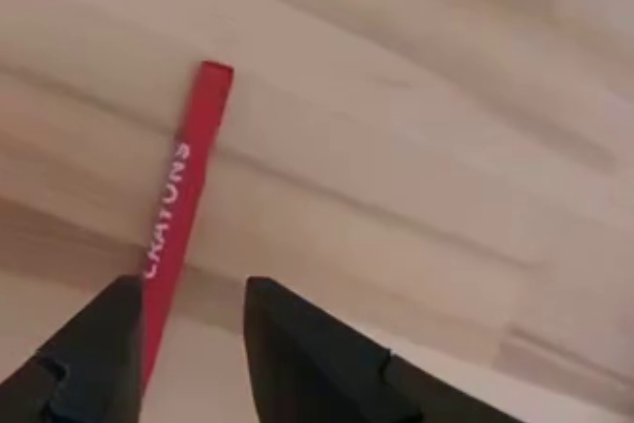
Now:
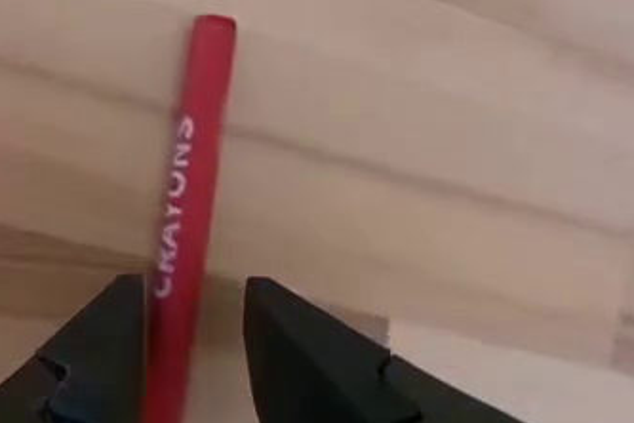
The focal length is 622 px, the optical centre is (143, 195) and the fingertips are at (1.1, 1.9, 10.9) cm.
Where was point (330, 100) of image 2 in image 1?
[304, 135]
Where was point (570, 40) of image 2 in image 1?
[511, 104]
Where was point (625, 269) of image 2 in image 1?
[521, 294]
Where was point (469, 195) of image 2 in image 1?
[409, 223]
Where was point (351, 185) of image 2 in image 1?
[313, 206]
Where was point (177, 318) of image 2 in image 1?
[158, 296]
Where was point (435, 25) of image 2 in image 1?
[400, 81]
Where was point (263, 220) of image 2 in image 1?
[240, 227]
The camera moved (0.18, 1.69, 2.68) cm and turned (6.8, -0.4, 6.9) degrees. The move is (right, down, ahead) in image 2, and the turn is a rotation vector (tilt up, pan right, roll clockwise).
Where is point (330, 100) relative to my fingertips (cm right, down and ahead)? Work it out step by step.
Same point in image 1: (304, 135)
Lens distortion: small
Without the rotation = (304, 135) rotated by (-6.8, 0.4, -6.9) degrees = (304, 190)
Parallax in y = 190 - 100 = 90 px
Pixels from centre = 190 - 195 = -5 px
Depth = (focal length * move down - pixels from centre * move ahead) / parallax = (622 * 1.69 - (-5) * 2.68) / 90 = (1051.18 - (-13.4)) / 90 = 1064.58 / 90 = 11.8 cm
Right of the camera = (x - centre x) * depth / focal length = (330 - 143) * 11.8 / 622 = 3.5 cm
Down from the camera = (y - centre y) * depth / focal length = (100 - 195) * 11.8 / 622 = -1.8 cm
Offset = (right, down, depth) - fingertips = (3.5, -1.8, 11.8) - (1.1, 1.9, 10.9) = (2.4, -3.7, 0.9) cm
If I closed now, would that point be between the fingertips? no
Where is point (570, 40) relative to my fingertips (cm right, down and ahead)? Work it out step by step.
Same point in image 1: (511, 104)
Lens distortion: small
Without the rotation = (511, 104) rotated by (-6.8, 0.4, -6.9) degrees = (502, 135)
Parallax in y = 135 - 40 = 95 px
Pixels from centre = 135 - 195 = -60 px
Depth = (focal length * move down - pixels from centre * move ahead) / parallax = (622 * 1.69 - (-60) * 2.68) / 95 = (1051.18 - (-160.8)) / 95 = 1211.98 / 95 = 12.8 cm
Right of the camera = (x - centre x) * depth / focal length = (570 - 143) * 12.8 / 622 = 8.8 cm
Down from the camera = (y - centre y) * depth / focal length = (40 - 195) * 12.8 / 622 = -3.2 cm
Offset = (right, down, depth) - fingertips = (8.8, -3.2, 12.8) - (1.1, 1.9, 10.9) = (7.7, -5.1, 1.9) cm
If I closed now, would that point be between the fingertips? no
